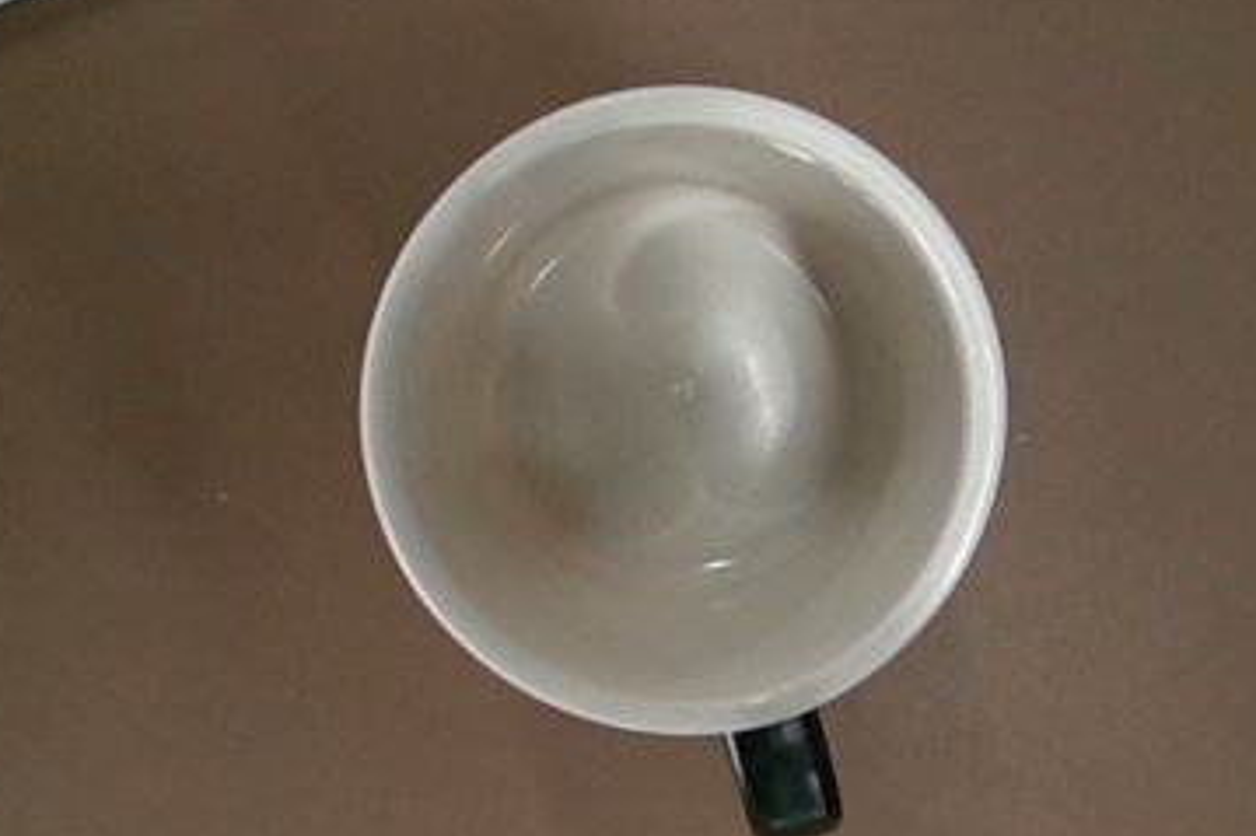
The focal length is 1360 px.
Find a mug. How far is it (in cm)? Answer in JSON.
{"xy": [687, 407], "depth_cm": 28.4}
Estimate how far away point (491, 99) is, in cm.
27.8
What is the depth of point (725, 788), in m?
0.294
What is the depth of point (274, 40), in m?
0.276
